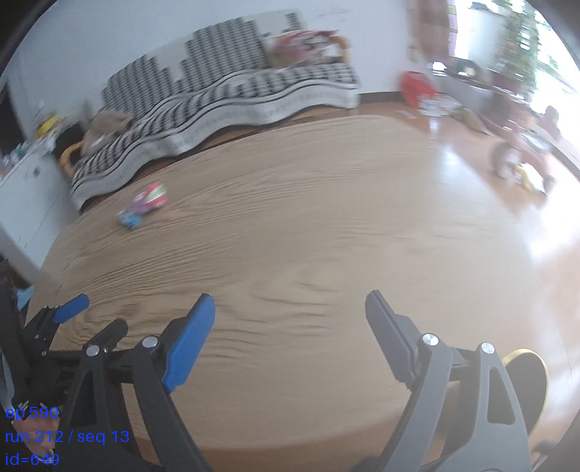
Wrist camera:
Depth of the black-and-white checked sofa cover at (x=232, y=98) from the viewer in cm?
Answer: 79.6 centimetres
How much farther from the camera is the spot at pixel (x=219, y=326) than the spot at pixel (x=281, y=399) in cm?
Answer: 5.3 centimetres
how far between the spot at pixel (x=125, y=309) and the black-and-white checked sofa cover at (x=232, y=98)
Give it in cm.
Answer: 89.6 centimetres
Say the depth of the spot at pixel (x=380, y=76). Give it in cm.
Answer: 148.6 centimetres
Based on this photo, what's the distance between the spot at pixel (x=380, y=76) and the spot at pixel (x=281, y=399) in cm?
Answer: 221.8 centimetres
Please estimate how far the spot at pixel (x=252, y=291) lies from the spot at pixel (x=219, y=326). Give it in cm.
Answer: 5.1 centimetres
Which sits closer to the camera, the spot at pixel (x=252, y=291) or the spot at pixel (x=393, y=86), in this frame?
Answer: the spot at pixel (x=252, y=291)
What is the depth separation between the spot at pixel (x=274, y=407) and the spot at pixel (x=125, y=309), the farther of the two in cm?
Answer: 8.4 centimetres
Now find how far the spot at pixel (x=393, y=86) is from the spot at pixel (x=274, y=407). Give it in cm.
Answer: 231.7 centimetres
